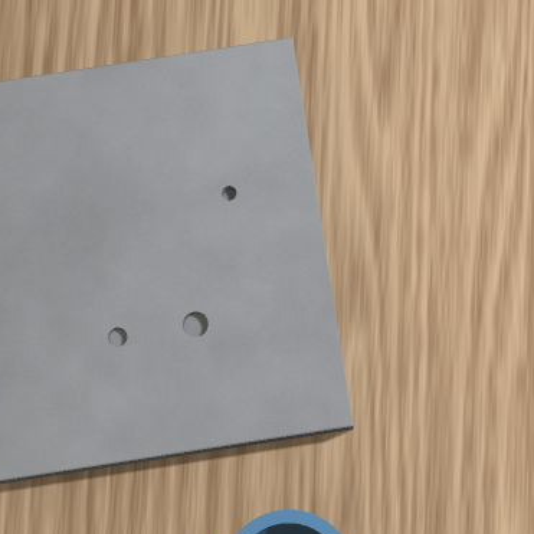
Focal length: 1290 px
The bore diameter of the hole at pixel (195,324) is 0.010 meters.
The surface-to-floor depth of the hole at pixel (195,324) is 0.005 meters.
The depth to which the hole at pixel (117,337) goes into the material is 0.004 meters.
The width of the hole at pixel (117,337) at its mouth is 0.007 meters.
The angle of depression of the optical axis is 78 degrees.
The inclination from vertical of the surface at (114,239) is 90 degrees.
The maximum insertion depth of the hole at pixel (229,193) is 0.006 meters.
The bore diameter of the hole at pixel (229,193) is 0.006 meters.
